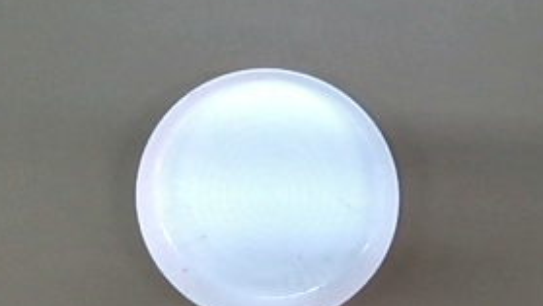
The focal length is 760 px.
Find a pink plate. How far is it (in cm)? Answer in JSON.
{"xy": [265, 195], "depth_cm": 54.1}
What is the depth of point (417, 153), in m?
0.545
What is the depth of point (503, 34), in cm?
53.1
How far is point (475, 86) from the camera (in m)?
0.537
